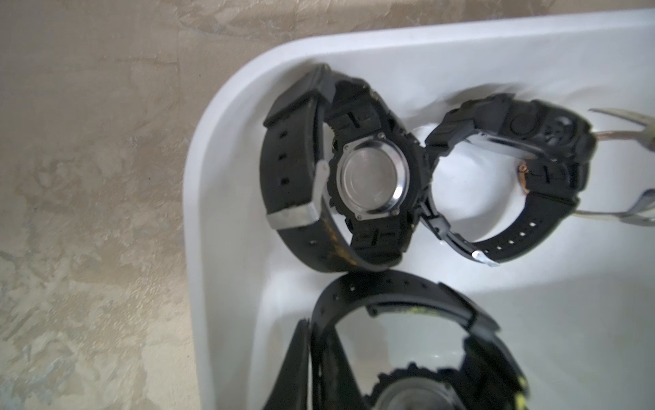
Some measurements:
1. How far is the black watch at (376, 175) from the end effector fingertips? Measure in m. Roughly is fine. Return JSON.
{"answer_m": 0.07}
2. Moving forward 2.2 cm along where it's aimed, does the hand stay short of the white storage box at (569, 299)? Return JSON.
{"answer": true}
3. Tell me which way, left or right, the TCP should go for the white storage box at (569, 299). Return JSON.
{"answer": "right"}
